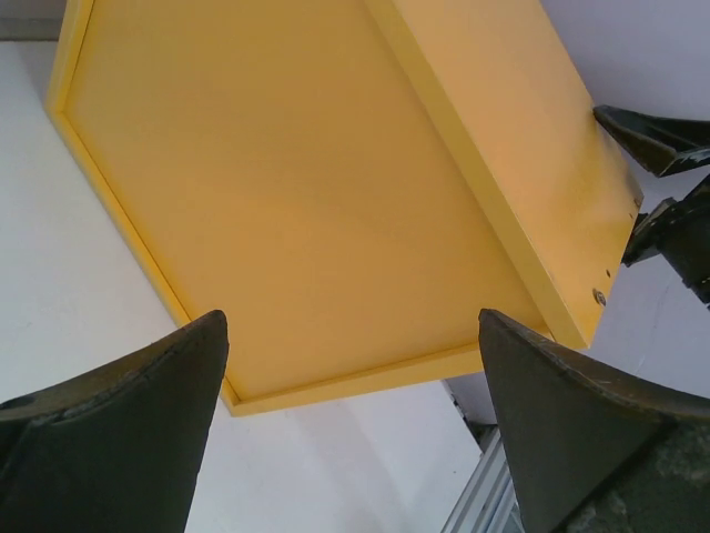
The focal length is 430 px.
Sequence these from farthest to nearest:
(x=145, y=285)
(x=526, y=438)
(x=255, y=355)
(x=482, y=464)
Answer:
(x=482, y=464) → (x=145, y=285) → (x=255, y=355) → (x=526, y=438)

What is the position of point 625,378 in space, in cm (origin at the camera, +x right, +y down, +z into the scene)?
(5.4, 2.3, 8.7)

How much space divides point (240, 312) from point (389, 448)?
295 millimetres

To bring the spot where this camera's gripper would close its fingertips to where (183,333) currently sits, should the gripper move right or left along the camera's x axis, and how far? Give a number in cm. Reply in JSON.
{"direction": "left", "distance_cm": 4.6}

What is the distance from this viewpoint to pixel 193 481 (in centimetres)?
11.9

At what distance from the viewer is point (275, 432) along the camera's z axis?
0.45 m

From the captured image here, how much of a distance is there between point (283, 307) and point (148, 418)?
223mm

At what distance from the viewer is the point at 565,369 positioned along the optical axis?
91 millimetres

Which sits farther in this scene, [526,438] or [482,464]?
[482,464]

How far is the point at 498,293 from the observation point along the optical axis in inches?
8.09

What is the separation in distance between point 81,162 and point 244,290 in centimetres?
21.8

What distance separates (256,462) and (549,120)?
39.1 centimetres

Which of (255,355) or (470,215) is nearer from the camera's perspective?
(470,215)

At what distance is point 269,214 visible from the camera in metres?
0.28

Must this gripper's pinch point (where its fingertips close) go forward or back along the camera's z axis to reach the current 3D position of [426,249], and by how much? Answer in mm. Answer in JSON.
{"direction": "forward", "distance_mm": 71}

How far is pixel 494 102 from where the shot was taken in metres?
0.21

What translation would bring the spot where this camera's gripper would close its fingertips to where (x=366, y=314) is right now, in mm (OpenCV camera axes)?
(7, 11, 117)

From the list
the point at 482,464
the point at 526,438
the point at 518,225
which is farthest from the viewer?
the point at 482,464

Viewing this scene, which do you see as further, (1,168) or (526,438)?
(1,168)

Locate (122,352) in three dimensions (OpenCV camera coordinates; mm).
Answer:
(-209, 76, 380)

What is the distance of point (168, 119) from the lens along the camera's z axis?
310mm

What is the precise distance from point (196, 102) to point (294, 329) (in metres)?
0.17

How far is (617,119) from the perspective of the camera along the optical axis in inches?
12.59

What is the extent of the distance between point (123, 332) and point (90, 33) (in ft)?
0.80

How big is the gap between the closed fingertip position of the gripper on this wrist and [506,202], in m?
0.09

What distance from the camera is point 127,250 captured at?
41.2 centimetres

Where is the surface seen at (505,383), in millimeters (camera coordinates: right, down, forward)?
(42, 33, 122)
